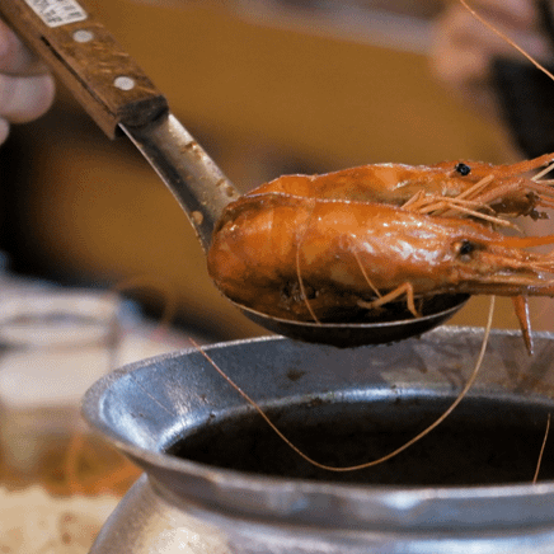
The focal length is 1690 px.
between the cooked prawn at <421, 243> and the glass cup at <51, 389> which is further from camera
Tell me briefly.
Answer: The glass cup is further.
